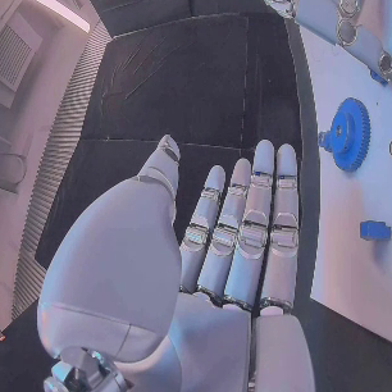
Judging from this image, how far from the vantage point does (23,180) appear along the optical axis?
1.16 metres

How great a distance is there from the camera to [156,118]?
840mm

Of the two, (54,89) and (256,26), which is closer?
(256,26)

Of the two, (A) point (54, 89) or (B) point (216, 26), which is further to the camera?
(A) point (54, 89)

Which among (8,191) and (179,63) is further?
(8,191)

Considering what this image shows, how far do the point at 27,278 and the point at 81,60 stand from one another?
1.79 meters

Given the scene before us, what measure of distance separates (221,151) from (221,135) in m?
0.06

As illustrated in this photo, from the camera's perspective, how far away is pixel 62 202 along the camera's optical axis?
0.88m

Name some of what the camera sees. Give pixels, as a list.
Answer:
- flat palm (221, 265)
- gear (346, 133)

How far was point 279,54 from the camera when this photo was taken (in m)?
0.77

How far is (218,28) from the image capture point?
883mm

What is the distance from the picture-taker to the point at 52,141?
115.1cm

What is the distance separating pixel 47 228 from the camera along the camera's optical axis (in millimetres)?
867

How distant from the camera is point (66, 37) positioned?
4.374ft

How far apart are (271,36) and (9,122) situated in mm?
2622

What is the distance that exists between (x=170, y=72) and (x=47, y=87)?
1.52 m

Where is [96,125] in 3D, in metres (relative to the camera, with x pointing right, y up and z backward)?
(-0.616, 0.367, -0.929)

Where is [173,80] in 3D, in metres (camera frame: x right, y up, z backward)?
(-0.106, 0.509, -0.860)
